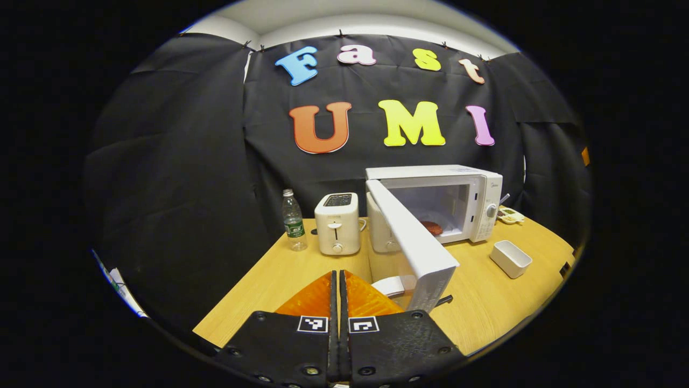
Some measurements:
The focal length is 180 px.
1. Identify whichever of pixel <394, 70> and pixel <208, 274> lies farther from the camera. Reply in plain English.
Pixel <394, 70> sits farther back.
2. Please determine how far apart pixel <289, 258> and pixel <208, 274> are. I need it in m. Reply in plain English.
It's about 0.528 meters.
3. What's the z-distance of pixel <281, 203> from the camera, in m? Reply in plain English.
Maybe 0.797 meters.
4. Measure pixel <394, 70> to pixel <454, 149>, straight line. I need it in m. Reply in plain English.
About 0.586 meters.
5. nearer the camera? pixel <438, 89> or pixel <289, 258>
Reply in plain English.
The closer one is pixel <289, 258>.
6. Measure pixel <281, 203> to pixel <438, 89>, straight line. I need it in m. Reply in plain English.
1.121 meters or so.
